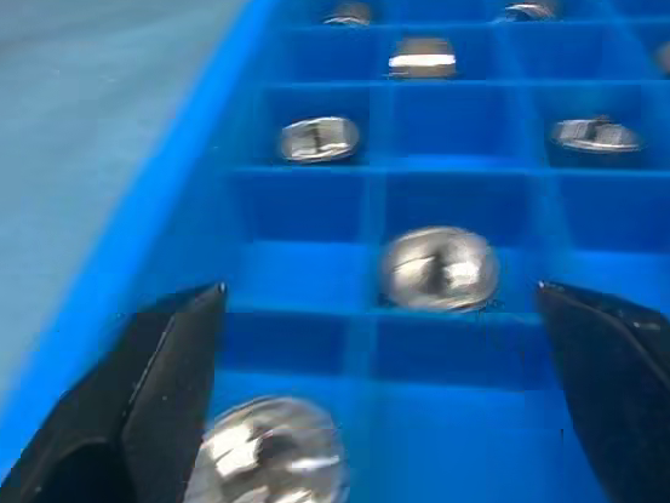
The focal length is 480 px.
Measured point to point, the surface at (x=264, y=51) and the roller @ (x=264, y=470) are 16 cm apart.
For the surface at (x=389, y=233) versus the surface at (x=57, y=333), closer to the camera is the surface at (x=57, y=333).
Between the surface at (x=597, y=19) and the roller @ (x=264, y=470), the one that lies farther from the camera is the surface at (x=597, y=19).
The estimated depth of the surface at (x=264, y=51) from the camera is 20 cm.
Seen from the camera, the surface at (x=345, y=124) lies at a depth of 19 cm.
